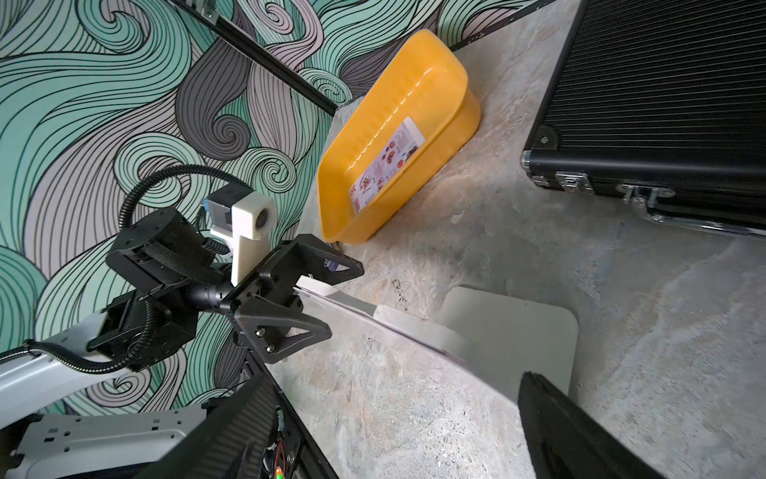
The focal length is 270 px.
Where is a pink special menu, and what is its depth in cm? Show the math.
Position in the image: (389, 162)
Edge pixels: (352, 206), (417, 127)
Apparent span = sqrt((417 - 352)^2 + (206 - 127)^2) = 102 px
True span: about 20.3 cm
Distance = focal length * true span / apparent span = 270 * 20.3 / 102 = 53.7 cm
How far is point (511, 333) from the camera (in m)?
0.29
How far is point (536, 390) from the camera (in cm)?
7.8
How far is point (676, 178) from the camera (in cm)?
19.4
